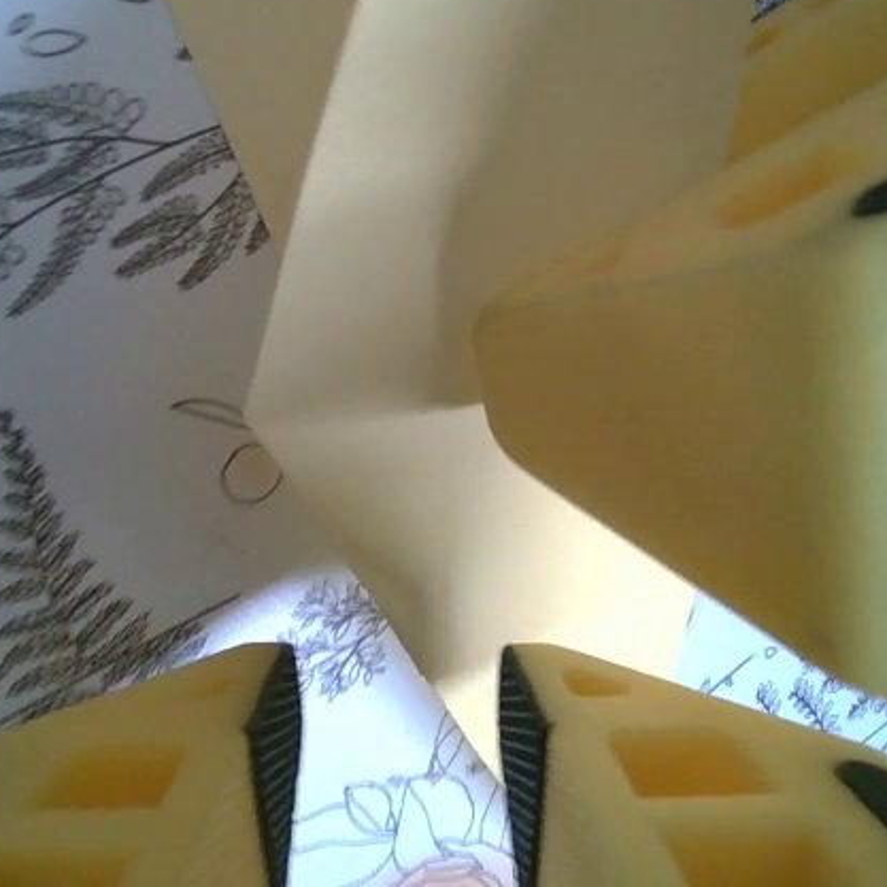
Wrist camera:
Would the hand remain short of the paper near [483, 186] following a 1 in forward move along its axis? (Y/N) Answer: N
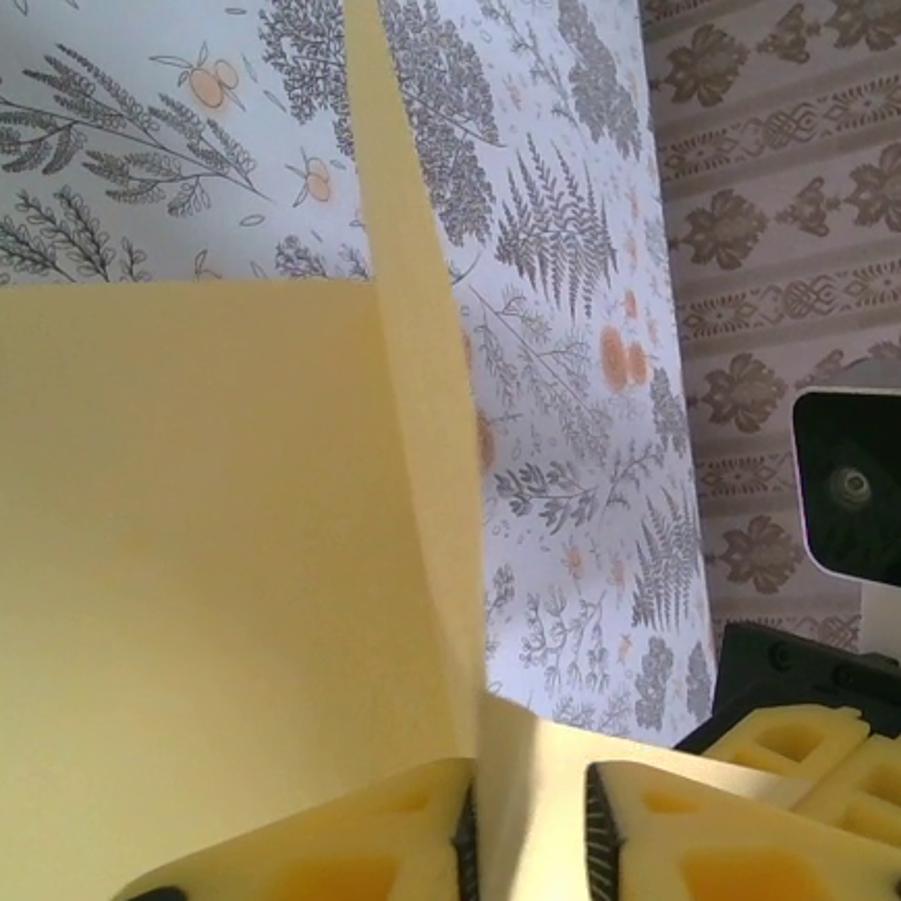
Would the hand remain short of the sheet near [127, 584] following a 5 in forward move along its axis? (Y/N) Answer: N
